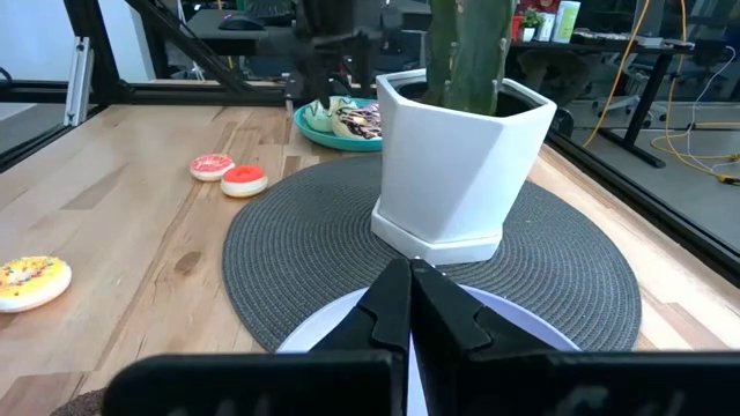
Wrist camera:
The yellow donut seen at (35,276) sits 0.305 m from the gripper's fingertips.
